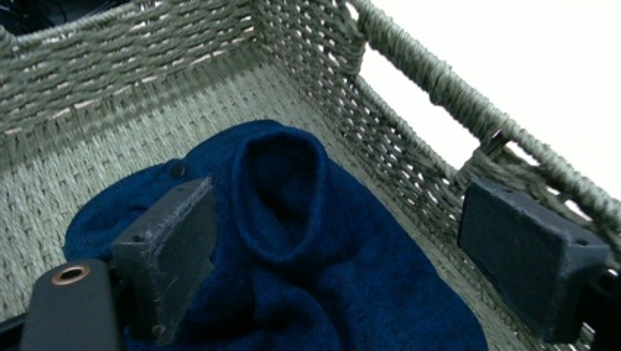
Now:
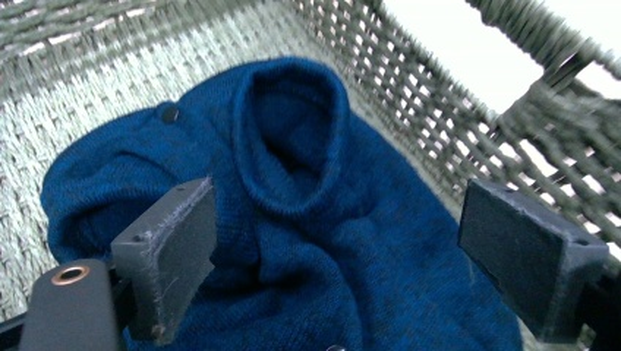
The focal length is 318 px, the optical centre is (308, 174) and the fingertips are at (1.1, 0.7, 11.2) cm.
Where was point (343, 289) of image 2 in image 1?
[326, 327]
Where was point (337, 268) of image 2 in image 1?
[321, 309]
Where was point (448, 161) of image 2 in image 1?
[423, 208]
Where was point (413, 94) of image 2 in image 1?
[388, 151]
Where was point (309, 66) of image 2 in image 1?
[295, 133]
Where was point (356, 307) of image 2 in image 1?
[339, 344]
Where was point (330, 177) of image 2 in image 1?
[312, 229]
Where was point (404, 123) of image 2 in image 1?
[385, 174]
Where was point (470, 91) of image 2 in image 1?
[432, 151]
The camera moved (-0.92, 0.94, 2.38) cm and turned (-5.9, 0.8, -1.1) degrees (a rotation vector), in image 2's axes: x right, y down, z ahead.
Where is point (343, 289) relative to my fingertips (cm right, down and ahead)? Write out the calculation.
Same point in image 1: (326, 327)
Lens distortion: small
Without the rotation = (326, 327) rotated by (5.9, -0.8, 1.1) degrees = (318, 289)
Disparity in x = 318 - 343 = -25 px
Pixels from centre = 318 - 308 = 10 px
Depth = (focal length × move right - pixels from centre × move ahead) / disparity = (318 × (-0.92) - 10 × 2.38) / (-25) = (-292.56 - 23.8) / (-25) = -316.36 / (-25) = 12.7 cm
Right of the camera = (x - centre x) × depth / focal length = (343 - 308) × 12.7 / 318 = 1.4 cm
Down from the camera = (y - centre y) × depth / focal length = (289 - 174) × 12.7 / 318 = 4.6 cm
Offset = (right, down, depth) - fingertips = (1.4, 4.6, 12.7) - (1.1, 0.7, 11.2) = (0.3, 3.9, 1.5) cm
Between the fingers? no
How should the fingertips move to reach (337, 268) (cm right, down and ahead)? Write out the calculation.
Same point in image 1: (321, 309)
Lens distortion: small
Without the rotation = (321, 309) rotated by (5.9, -0.8, 1.1) degrees = (314, 272)
Disparity in x = 314 - 337 = -23 px
Pixels from centre = 314 - 308 = 6 px
Depth = (focal length × move right - pixels from centre × move ahead) / disparity = (318 × (-0.92) - 6 × 2.38) / (-23) = (-292.56 - 14.28) / (-23) = -306.84 / (-23) = 13.3 cm
Right of the camera = (x - centre x) × depth / focal length = (337 - 308) × 13.3 / 318 = 1.2 cm
Down from the camera = (y - centre y) × depth / focal length = (268 - 174) × 13.3 / 318 = 3.9 cm
Offset = (right, down, depth) - fingertips = (1.2, 3.9, 13.3) - (1.1, 0.7, 11.2) = (0.1, 3.2, 2.1) cm
Between the fingers? no
